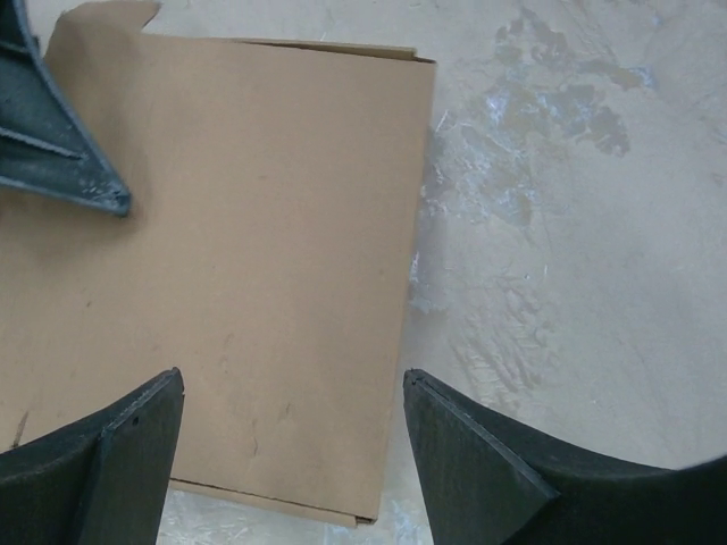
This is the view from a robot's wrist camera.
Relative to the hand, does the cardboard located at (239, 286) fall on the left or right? left
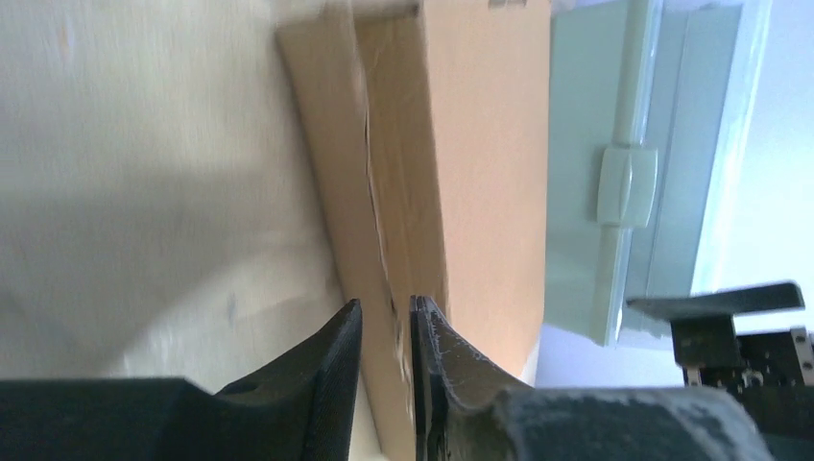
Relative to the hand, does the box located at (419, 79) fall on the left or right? right
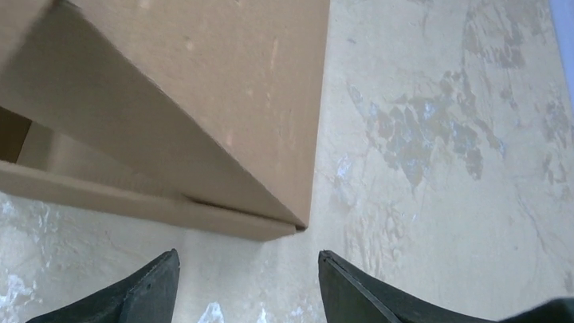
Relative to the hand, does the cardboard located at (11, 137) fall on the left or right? left
